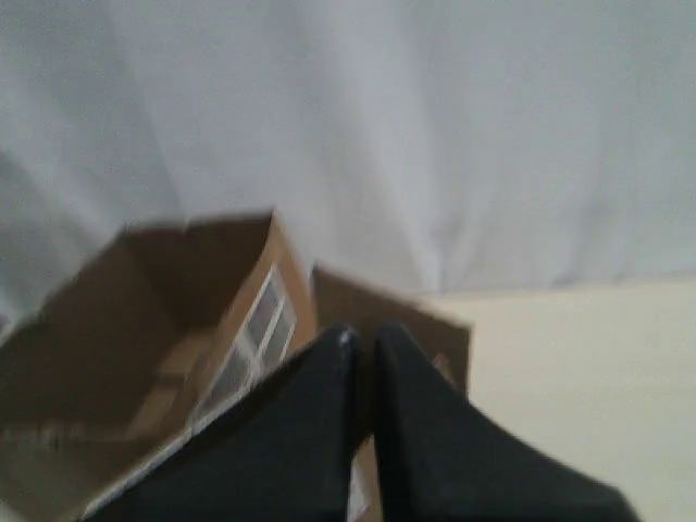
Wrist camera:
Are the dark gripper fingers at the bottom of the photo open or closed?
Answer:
Nearly closed, with a narrow gap
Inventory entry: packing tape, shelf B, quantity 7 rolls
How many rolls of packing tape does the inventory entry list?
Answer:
7 rolls
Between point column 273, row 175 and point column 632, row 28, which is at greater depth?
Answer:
point column 273, row 175
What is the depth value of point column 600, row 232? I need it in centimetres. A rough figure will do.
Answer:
60 centimetres
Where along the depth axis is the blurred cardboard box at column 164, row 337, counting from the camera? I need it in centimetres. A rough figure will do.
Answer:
68 centimetres
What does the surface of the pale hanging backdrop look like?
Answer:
It looks like whitish-grey cloth with soft vertical folds.
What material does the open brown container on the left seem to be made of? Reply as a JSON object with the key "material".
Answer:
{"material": "cardboard"}
